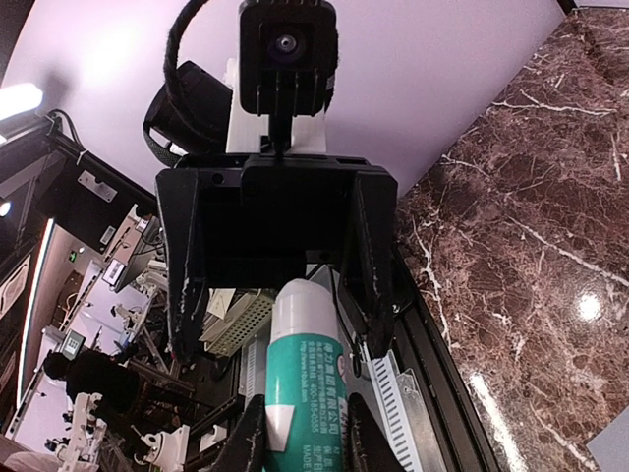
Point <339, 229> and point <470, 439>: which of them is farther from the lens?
point <470, 439>
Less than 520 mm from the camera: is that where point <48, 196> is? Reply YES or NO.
NO
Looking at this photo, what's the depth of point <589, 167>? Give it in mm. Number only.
338
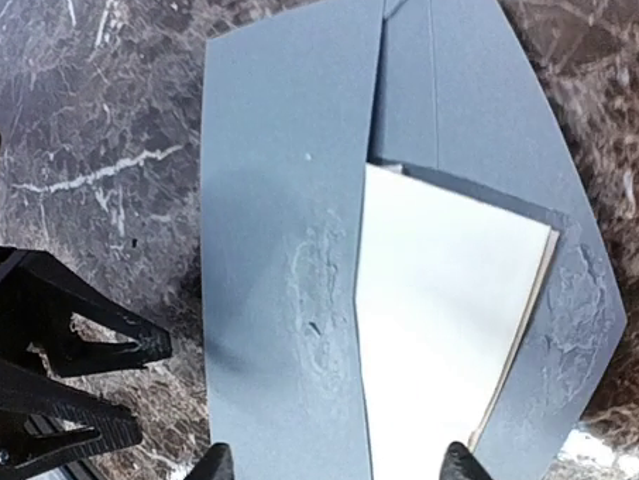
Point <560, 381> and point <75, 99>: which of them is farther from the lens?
point <75, 99>
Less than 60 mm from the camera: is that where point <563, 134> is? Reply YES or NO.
NO
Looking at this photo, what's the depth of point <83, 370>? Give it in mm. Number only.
214
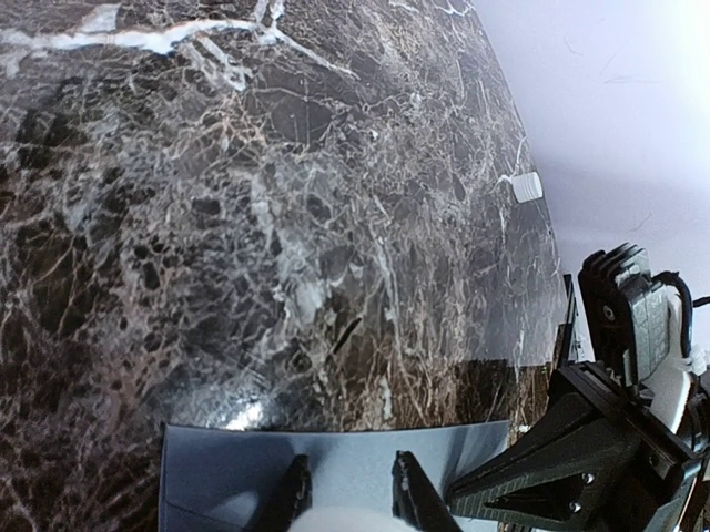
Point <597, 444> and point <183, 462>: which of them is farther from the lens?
point <597, 444>
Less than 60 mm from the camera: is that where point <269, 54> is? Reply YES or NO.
NO
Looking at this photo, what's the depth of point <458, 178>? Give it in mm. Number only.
210
